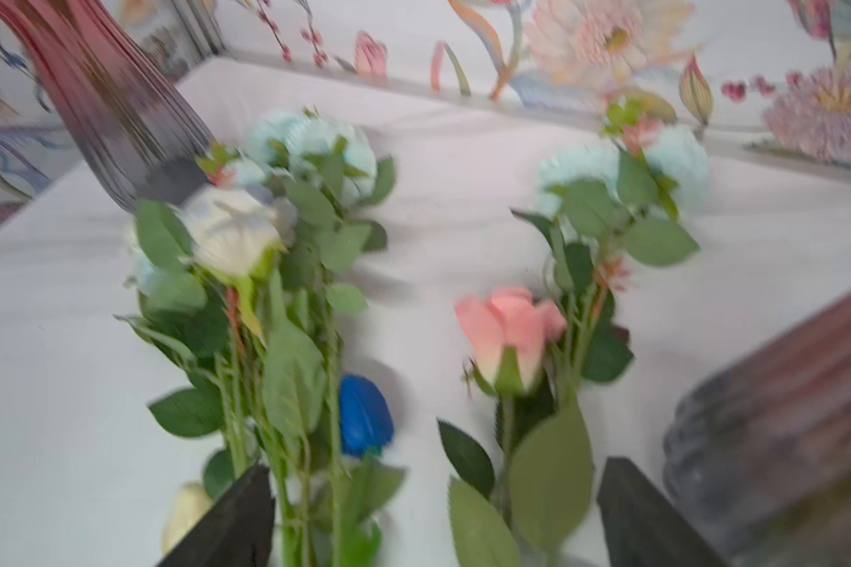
Query: Consider two statements: the blue bud at [362, 403] is to the right of the bloom at [850, 110], and the blue bud at [362, 403] is to the left of the bloom at [850, 110]. Which statement holds, the first claim or the second claim?
Result: the second claim
Query: From the camera's view, is it false that the blue bud at [362, 403] is to the left of the gripper?
Result: no
Query: Would lifting the bloom at [850, 110] straight up in the picture leave it on the left side of the image?
Result: no
